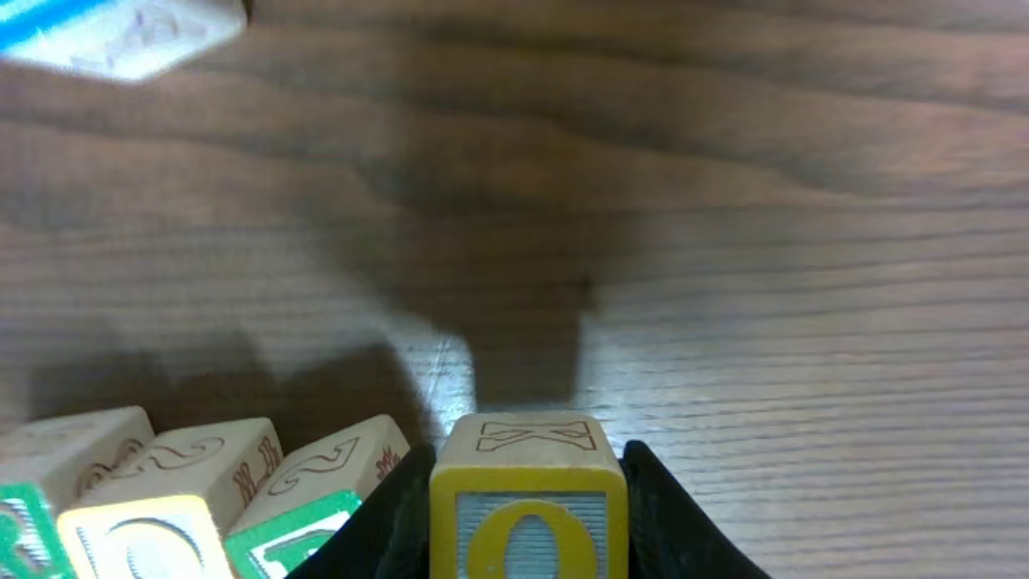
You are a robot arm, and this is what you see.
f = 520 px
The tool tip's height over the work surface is three centimetres.
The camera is twelve centimetres above the work surface.
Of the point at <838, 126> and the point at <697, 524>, the point at <697, 524> is higher.
